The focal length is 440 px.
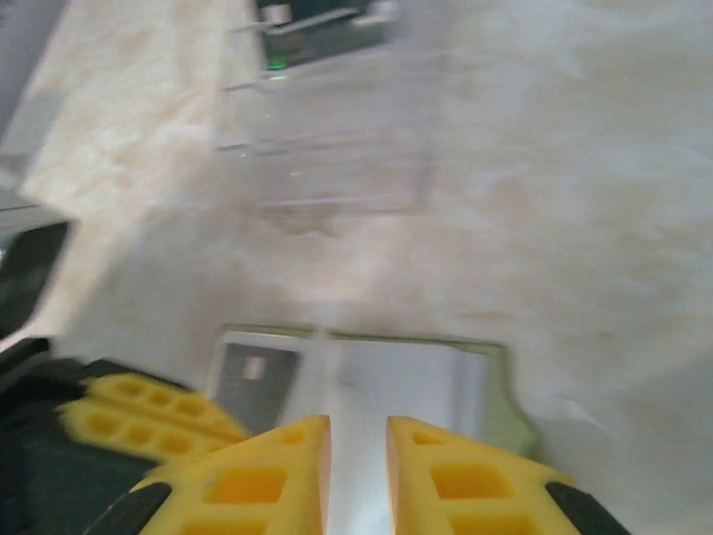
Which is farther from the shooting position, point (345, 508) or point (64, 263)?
point (64, 263)

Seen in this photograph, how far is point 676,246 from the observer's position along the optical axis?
156mm

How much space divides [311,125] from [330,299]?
113 mm

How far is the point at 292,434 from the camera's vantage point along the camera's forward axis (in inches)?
3.18

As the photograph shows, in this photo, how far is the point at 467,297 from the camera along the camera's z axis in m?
0.188

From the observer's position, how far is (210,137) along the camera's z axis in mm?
317

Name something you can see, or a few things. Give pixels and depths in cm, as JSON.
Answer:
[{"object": "pale translucent grey card", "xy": [323, 145], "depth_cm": 25.6}]

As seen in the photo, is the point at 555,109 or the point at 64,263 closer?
the point at 555,109

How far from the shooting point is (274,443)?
3.02 inches

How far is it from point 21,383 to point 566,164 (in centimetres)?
22.2

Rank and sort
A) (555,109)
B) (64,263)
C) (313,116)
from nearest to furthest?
(555,109) → (313,116) → (64,263)

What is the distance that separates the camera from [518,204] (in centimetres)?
18.9

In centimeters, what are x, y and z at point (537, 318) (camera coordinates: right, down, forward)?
(7.1, 1.8, 17.2)

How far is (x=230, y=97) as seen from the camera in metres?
0.320

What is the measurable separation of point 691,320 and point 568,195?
6.4 cm

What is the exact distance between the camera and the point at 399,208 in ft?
0.714

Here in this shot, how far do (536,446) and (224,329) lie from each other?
0.566ft

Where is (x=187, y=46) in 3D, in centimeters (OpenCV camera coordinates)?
(-14.6, -19.5, 37.5)
